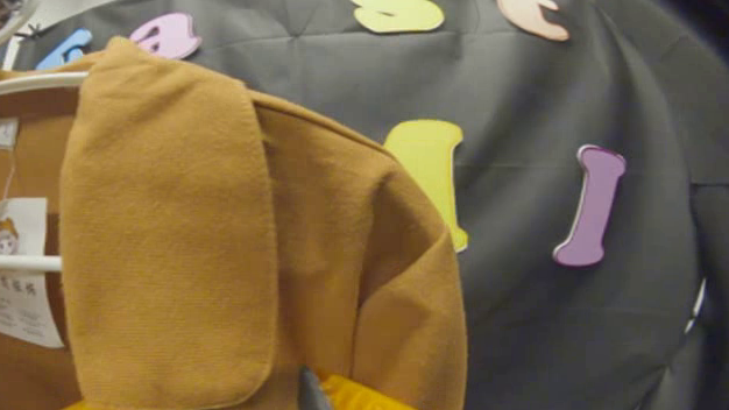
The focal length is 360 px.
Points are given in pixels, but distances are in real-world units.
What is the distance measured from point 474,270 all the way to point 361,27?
570 mm

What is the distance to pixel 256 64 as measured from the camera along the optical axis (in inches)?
25.46

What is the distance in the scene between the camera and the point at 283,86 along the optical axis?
25.57 inches

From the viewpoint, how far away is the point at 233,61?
2.119 feet

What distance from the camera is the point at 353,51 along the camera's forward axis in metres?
0.63

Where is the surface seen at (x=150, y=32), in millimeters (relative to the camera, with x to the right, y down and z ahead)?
(-438, -517, 635)

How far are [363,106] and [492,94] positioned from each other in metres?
0.27

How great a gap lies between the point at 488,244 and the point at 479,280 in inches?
3.11

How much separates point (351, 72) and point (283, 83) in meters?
0.14

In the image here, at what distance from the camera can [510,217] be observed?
24.44 inches

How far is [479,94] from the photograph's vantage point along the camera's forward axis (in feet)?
2.01

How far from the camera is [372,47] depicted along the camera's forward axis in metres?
0.63

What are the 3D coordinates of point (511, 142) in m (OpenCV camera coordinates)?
(0.302, -0.148, 0.613)

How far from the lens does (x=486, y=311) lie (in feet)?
2.12

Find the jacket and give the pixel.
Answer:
(348,289)
